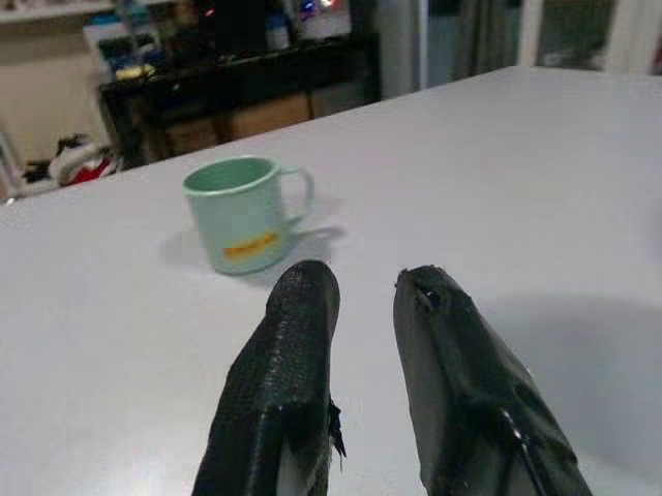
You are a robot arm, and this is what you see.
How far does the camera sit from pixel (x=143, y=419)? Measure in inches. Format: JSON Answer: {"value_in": 9.5}
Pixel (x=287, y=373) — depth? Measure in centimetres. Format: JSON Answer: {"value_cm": 6.1}
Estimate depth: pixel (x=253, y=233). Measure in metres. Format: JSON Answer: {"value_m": 0.337}
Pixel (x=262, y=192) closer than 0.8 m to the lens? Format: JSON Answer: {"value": true}
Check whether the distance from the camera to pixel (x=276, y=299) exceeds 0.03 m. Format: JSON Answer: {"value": true}
